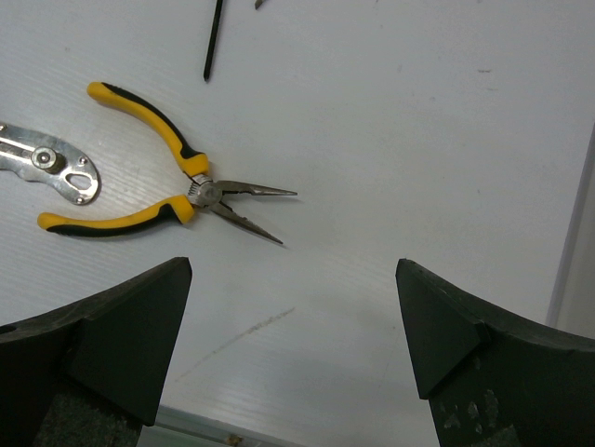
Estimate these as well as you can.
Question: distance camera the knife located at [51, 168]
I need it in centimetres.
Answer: I'd say 22.9 centimetres.

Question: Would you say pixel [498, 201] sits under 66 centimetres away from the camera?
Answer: yes

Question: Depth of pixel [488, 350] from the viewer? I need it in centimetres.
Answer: Close to 7.4 centimetres.

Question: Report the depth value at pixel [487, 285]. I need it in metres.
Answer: It's 0.296 metres away.

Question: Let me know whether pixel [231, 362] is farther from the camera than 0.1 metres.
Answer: yes

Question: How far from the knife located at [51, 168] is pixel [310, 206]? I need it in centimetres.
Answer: Around 17.1 centimetres, point to point.

